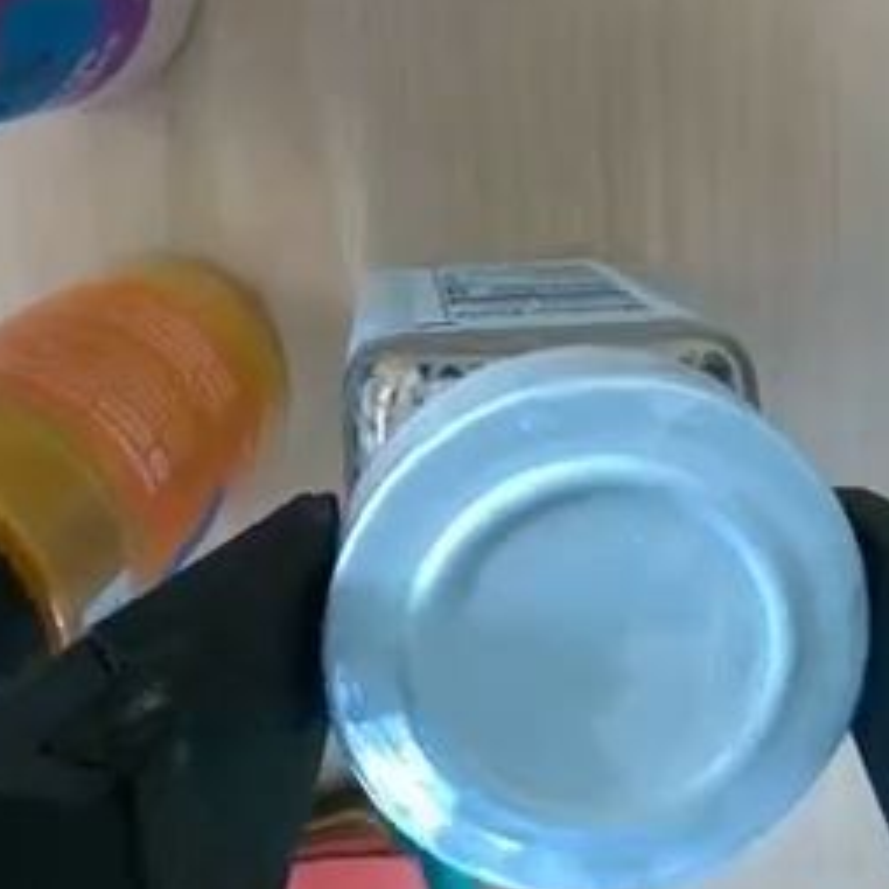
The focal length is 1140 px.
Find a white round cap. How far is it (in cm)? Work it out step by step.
Position in the image: (600, 596)
Endpoints: (393, 820), (779, 434)
Span in the image = √((779 − 393)² + (820 − 434)²) = 546 px
True span ≈ 4.3 cm
Distance = focal length × true span / span in the image = 1140 × 4.3 / 546 = 9.0 cm
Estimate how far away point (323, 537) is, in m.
0.094
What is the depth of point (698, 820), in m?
0.089
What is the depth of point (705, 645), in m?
0.088
